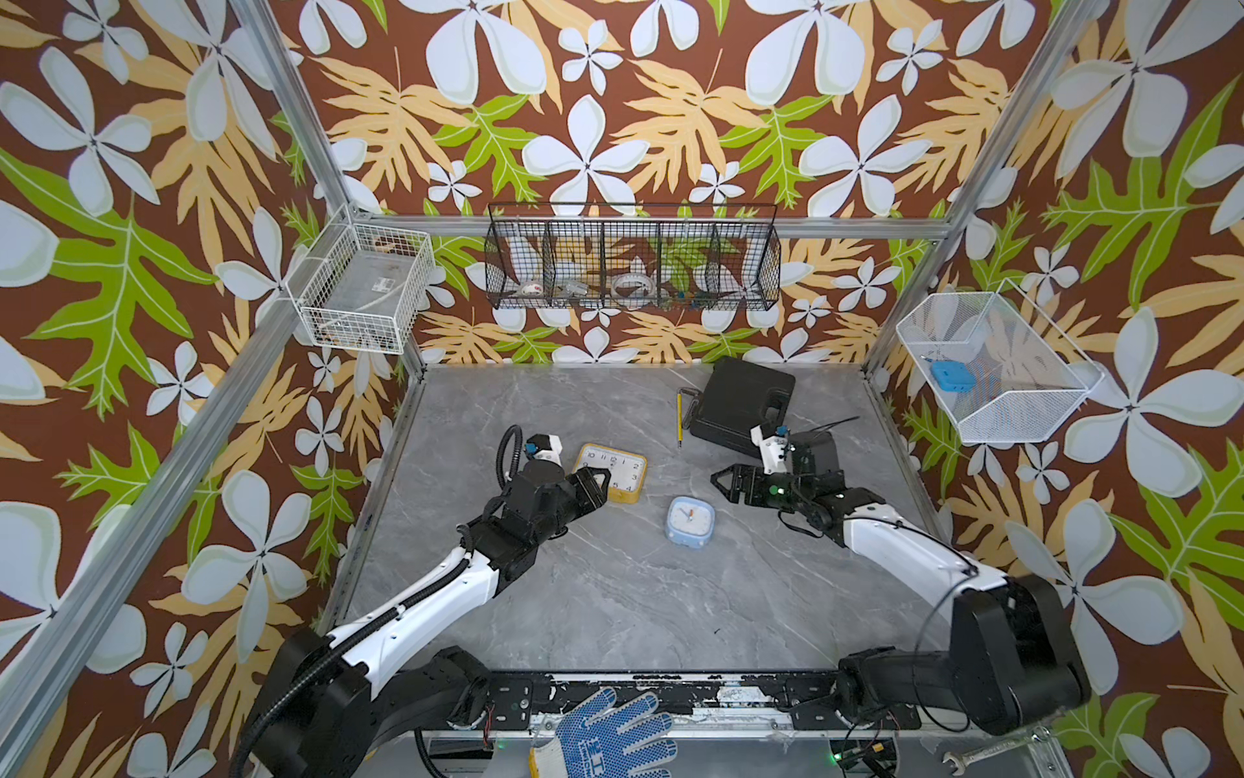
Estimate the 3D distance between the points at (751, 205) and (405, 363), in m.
0.903
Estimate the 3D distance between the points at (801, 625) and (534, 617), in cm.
47.4
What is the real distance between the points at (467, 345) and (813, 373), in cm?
89.4
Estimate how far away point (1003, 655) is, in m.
0.422
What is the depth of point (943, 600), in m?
0.432
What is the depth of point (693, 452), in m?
1.068
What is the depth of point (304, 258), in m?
0.814
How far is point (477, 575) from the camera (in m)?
0.548
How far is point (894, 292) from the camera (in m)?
1.092
